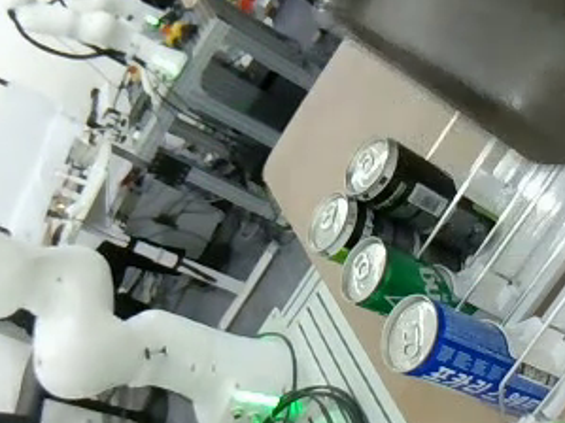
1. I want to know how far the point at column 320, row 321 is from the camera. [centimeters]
104.6 centimeters
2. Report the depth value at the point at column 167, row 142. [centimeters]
302.6 centimeters
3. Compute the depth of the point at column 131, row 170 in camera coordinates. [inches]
132.6 inches
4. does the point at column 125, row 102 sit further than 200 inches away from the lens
no
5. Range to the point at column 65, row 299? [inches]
35.4 inches
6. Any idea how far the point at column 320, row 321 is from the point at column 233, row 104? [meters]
1.993 meters
